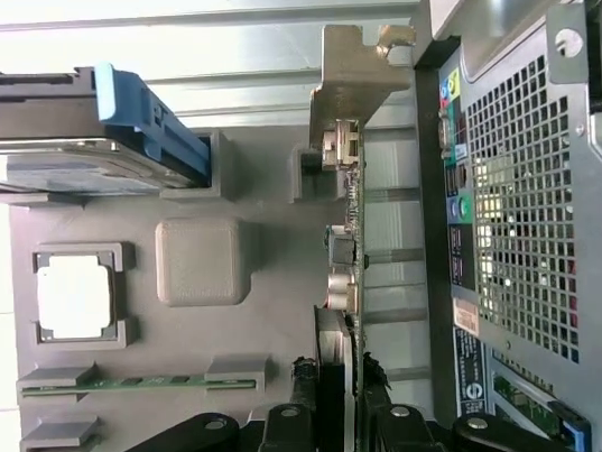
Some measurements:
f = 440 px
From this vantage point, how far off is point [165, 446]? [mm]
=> approx. 89mm
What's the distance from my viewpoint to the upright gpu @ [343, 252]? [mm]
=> approx. 145mm
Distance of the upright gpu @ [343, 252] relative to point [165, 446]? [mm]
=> approx. 79mm
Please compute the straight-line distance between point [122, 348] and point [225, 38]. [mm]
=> approx. 206mm
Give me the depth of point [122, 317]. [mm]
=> approx. 277mm
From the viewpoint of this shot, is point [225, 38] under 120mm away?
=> no
